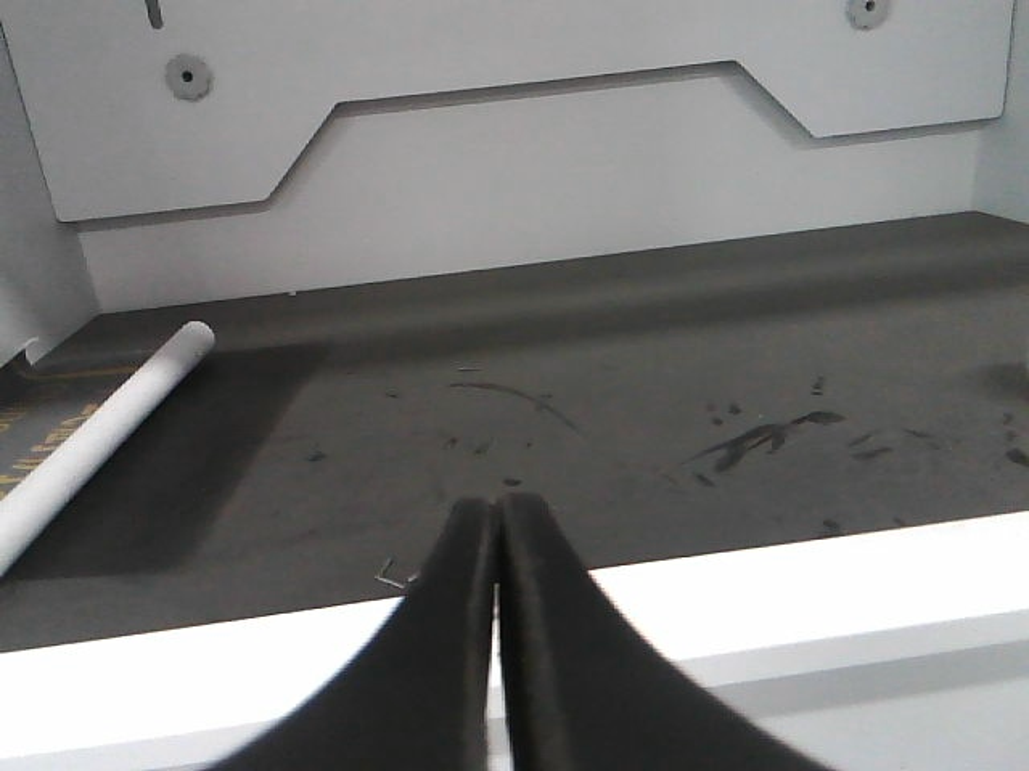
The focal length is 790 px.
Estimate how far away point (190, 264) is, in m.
1.048
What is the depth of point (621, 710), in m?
0.065
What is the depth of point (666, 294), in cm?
89.3
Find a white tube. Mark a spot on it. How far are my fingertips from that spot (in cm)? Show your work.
Where the fingertips would meet: at (499, 544), depth: about 12.0 cm
White tube: at (52, 485), depth: about 52.4 cm
Ahead = object depth - fingertip depth = 52.4 - 12.0 = 40.4 cm
Right of the fingertips: about -29.4 cm
Down from the fingertips: about 6.2 cm
Distance = sqrt(ahead^2 + right^2 + down^2) = sqrt(40.4^2 + (-29.4)^2 + 6.2^2) = 50.3 cm
